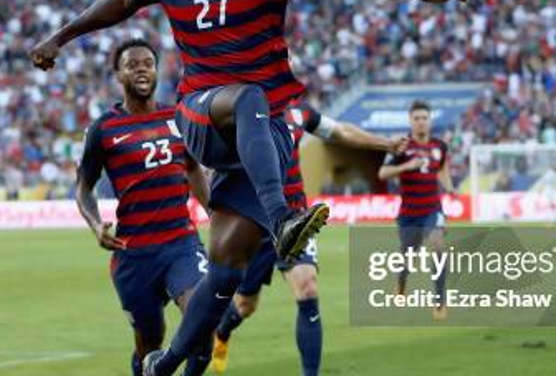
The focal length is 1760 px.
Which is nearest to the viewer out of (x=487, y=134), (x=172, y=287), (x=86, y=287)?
(x=172, y=287)

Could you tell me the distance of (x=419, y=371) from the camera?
15133 millimetres

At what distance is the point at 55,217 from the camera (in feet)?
163

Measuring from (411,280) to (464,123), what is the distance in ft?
97.8

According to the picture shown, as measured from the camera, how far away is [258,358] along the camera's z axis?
54.8 ft

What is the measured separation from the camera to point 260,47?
9.08m

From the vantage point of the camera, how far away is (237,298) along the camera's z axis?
50.1ft

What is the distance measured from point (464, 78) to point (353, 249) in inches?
1093

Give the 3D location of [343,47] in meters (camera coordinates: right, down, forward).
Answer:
(2.10, -4.52, 56.59)

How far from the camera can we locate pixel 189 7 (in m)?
9.12

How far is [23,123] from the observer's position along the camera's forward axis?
53487 mm

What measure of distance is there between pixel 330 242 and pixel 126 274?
2839 cm

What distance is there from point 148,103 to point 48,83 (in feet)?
145

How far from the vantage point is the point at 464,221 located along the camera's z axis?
44.6 meters

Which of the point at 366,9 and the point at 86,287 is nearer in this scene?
the point at 86,287

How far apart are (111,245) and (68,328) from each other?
32.4 feet

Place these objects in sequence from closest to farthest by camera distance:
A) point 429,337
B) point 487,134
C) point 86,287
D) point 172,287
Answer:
point 172,287
point 429,337
point 86,287
point 487,134

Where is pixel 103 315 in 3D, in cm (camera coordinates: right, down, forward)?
(-220, 161, 2221)

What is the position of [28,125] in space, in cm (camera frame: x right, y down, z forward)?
(-758, -191, 5349)

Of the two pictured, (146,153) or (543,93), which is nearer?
(146,153)

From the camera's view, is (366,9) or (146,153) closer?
(146,153)

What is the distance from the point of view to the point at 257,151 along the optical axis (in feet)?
28.4

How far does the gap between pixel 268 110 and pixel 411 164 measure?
10842mm
